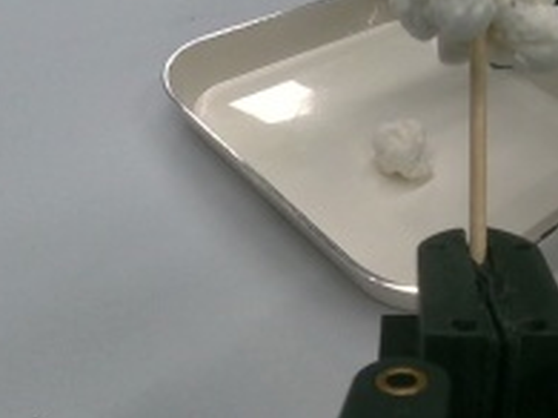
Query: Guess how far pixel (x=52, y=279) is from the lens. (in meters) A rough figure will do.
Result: 0.20 m from the camera.
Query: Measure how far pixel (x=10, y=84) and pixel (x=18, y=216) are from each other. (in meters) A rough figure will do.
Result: Looks like 0.07 m.
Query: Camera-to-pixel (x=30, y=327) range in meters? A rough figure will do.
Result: Its depth is about 0.18 m.
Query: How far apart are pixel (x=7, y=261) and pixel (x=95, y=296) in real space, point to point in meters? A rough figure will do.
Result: Estimated: 0.03 m.
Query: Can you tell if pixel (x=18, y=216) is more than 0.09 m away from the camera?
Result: Yes.
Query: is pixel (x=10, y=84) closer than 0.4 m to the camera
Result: Yes.
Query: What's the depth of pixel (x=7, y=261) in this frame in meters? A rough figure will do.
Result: Looks like 0.20 m.
